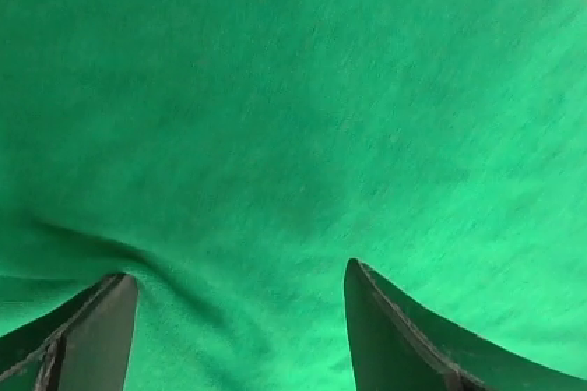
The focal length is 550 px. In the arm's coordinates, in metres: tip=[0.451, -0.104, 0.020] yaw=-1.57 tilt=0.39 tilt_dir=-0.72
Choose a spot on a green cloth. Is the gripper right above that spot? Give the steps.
Green cloth: at (217, 87)
Where the gripper would land: (231, 266)
Gap right in the picture ≈ -0.002 m
Gap up in the picture ≈ 0.052 m
Picture right, in the arm's axes = (cos(yaw), sin(yaw)) = (cos(-1.57), sin(-1.57)) = (0.001, -1.000)
Picture up, in the arm's axes = (-sin(yaw), cos(yaw)) = (1.000, 0.001)
Move = gap right × picture right + gap up × picture up = -0.002 × (0.001, -1.000) + 0.052 × (1.000, 0.001) = (0.052, 0.002) m
Goal = tip + move = (0.451, -0.104) + (0.052, 0.002) = (0.503, -0.102) m
Distance to move = √(0.052² + 0.002²) = 0.052 m
Lined up (within 0.02 m)? 0.052 ≥ 0.02, so no
